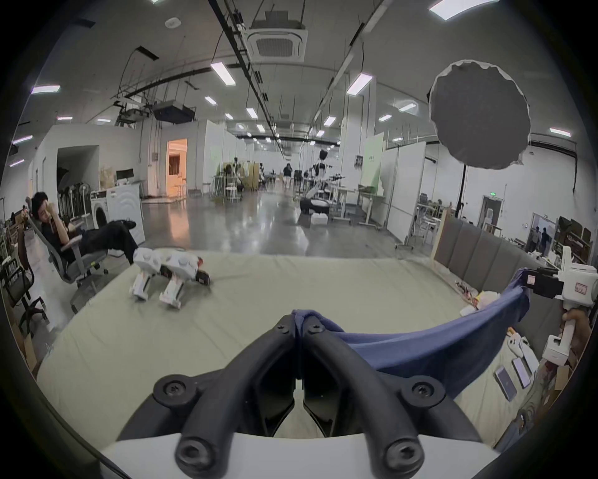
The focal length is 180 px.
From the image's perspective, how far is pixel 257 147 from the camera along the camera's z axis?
21.535 feet

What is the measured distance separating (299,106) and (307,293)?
26.506 ft

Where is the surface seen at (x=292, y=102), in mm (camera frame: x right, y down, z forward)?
(-305, -5842, 6059)

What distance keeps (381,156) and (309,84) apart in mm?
4435

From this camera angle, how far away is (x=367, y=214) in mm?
3833

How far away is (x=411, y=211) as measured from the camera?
2482 mm

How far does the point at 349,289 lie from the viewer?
0.746 meters

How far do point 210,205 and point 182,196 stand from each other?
2.010 m

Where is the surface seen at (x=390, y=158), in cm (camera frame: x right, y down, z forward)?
(195.5, -174.2, 322.3)

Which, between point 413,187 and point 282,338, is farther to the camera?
point 413,187

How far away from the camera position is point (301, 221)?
11.854ft

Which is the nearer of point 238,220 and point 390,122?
point 238,220

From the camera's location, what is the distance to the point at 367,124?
4901 millimetres

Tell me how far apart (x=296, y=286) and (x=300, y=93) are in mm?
7619

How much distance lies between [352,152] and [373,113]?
68.98 inches

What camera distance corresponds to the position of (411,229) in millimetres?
2536

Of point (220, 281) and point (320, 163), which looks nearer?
point (220, 281)

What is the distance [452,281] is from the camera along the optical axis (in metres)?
0.786

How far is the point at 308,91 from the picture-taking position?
5257mm

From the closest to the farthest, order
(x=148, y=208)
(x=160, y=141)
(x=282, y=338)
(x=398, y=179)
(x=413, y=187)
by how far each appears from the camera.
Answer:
(x=282, y=338) → (x=413, y=187) → (x=398, y=179) → (x=148, y=208) → (x=160, y=141)

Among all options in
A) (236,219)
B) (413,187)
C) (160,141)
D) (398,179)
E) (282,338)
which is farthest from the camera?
(160,141)

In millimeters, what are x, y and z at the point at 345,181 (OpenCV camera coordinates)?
(1506, -1893, 5455)

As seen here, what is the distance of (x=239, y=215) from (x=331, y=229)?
1.979m
